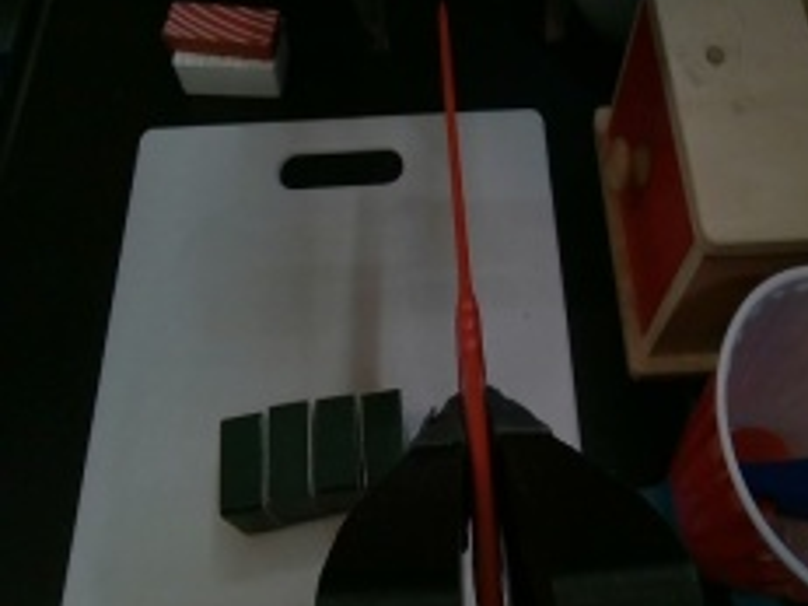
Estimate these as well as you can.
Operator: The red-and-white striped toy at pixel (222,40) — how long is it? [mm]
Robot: Estimated 78 mm.
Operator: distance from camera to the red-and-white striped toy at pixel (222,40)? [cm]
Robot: Depth: 37.0 cm.
